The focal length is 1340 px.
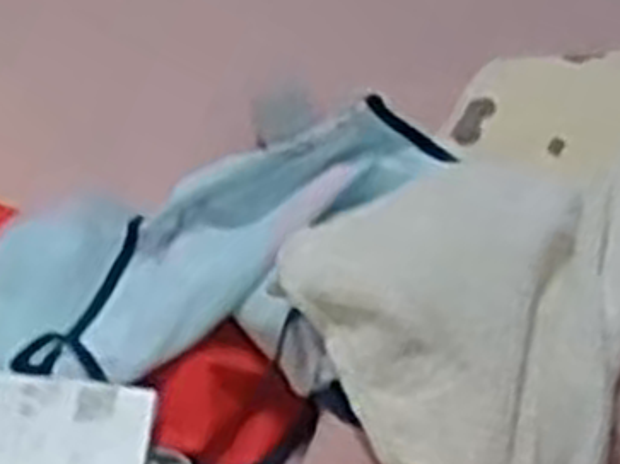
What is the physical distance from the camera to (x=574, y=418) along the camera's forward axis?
0.65 meters

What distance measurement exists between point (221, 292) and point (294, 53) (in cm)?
78.9

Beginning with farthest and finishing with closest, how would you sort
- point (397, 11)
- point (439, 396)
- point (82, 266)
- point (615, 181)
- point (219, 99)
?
point (219, 99), point (397, 11), point (82, 266), point (615, 181), point (439, 396)

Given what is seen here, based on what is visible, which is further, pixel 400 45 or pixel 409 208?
pixel 400 45

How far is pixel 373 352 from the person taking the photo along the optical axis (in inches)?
26.29

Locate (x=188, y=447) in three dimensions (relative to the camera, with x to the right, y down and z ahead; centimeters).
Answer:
(-6.8, 12.2, 75.9)

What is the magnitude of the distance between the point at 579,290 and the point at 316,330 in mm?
136

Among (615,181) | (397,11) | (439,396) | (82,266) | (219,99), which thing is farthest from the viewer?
(219,99)

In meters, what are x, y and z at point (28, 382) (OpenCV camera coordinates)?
(-0.160, 0.086, 0.771)

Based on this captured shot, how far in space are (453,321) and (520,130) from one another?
0.661ft

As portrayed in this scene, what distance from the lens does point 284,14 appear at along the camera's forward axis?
1.49m

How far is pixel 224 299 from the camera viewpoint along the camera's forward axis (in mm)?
769

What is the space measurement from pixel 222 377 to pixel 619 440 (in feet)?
0.76

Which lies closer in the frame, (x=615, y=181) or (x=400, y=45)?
(x=615, y=181)

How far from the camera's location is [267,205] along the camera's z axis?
0.79 meters

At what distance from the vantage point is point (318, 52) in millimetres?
1512

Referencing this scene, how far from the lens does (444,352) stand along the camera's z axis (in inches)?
26.10

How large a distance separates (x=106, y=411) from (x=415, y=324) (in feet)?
0.63

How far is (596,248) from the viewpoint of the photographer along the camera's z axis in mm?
696

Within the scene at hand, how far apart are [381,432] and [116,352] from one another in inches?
7.57

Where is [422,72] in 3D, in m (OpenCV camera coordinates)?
(0.125, -0.177, 1.490)

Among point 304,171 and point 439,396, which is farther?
point 304,171

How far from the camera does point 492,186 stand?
0.74 metres
